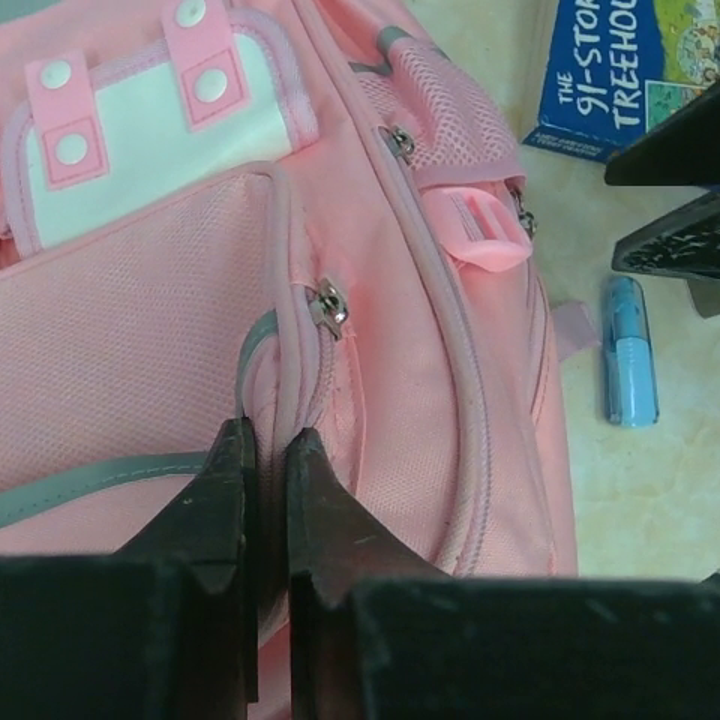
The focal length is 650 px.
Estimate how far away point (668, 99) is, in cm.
36.7
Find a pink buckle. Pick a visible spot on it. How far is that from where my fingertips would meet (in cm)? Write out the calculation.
Where the fingertips would meet: at (274, 444), depth ≈ 14.9 cm
Pink buckle: at (59, 78), depth ≈ 24.9 cm
Ahead = object depth - fingertip depth = 24.9 - 14.9 = 10.0 cm
Right of the fingertips ≈ -8.3 cm
Down from the fingertips ≈ -12.8 cm
Total distance = sqrt(ahead^2 + right^2 + down^2) = sqrt(10.0^2 + (-8.3)^2 + (-12.8)^2) = 18.2 cm
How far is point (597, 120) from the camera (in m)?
0.361
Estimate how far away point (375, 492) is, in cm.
15.8
